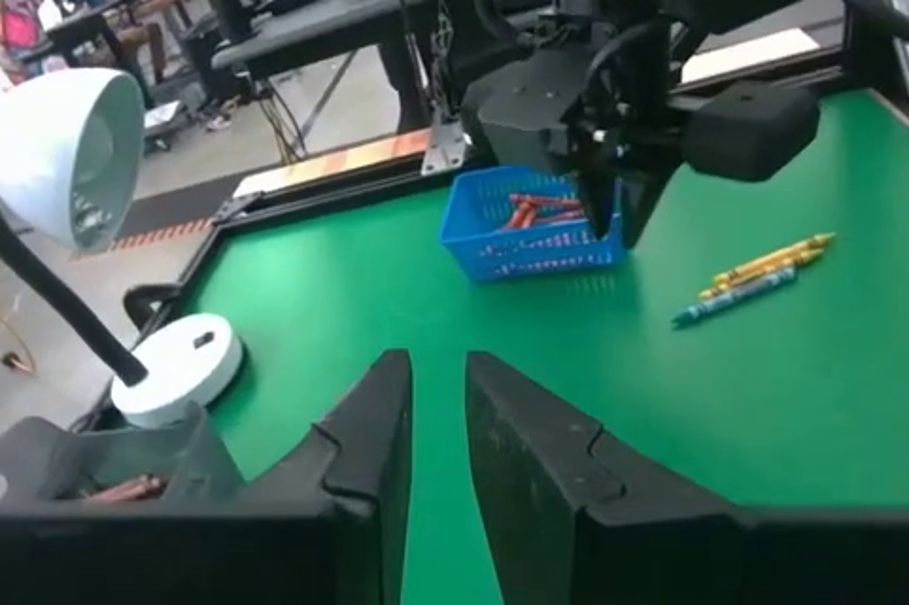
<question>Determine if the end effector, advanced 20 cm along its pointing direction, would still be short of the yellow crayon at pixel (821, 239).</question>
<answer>Yes.</answer>
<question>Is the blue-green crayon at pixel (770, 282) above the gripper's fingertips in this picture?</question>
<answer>Yes.</answer>
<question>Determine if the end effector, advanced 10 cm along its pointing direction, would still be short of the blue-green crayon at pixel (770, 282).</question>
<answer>Yes.</answer>
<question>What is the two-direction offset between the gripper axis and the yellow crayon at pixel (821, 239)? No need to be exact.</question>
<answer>Aligning the claw with the yellow crayon at pixel (821, 239) in the gripper frame takes 0.30 m to the right and 0.07 m down.</answer>
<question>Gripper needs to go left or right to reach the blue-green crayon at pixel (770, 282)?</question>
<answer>It's right for the blue-green crayon at pixel (770, 282).</answer>
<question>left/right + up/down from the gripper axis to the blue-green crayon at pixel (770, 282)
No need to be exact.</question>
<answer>The gripper should go 0.26 m to the right and 0.10 m down.</answer>
